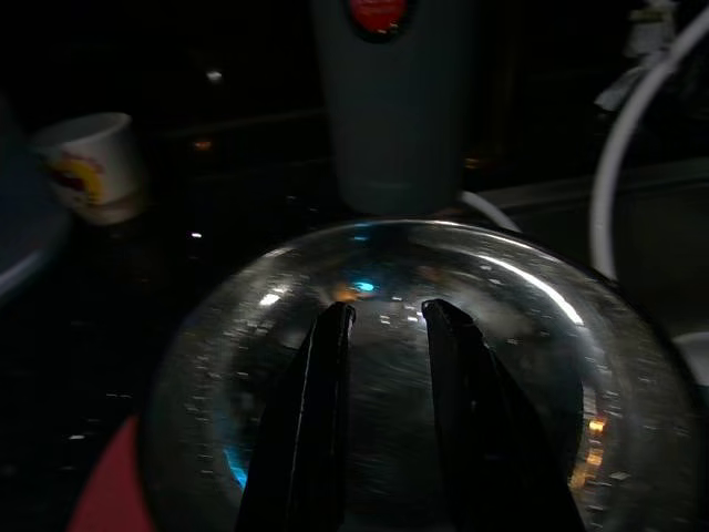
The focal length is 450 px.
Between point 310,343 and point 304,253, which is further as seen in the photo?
point 304,253

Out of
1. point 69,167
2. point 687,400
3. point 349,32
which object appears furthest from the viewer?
point 69,167

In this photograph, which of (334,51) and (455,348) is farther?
(334,51)

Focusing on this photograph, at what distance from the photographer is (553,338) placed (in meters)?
0.153

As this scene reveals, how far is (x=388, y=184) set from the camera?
1.139 feet

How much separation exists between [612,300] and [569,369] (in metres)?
0.027

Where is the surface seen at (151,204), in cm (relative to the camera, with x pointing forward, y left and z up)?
(42.9, 19.7, 5.7)

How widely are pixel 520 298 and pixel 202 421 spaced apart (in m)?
0.114

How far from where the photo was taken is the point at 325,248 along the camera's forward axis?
180 mm

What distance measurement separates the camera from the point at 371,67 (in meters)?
0.291

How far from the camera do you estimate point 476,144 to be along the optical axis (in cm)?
40.5

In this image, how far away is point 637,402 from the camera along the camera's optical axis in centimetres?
12.8

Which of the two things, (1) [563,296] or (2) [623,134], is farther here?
(2) [623,134]

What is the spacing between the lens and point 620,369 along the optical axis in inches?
5.38

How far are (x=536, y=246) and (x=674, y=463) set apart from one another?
0.260 feet

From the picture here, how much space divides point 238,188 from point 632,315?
374 mm

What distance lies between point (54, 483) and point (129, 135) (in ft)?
0.934

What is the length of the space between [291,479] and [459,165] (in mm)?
340

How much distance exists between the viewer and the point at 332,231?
18.2cm

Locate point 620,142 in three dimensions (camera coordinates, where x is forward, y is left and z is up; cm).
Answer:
(32.4, -19.2, 8.8)

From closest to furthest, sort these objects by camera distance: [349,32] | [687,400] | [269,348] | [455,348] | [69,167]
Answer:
[455,348], [687,400], [269,348], [349,32], [69,167]

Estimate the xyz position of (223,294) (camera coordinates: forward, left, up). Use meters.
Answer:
(0.163, 0.048, -0.011)

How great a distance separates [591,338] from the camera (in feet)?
0.482
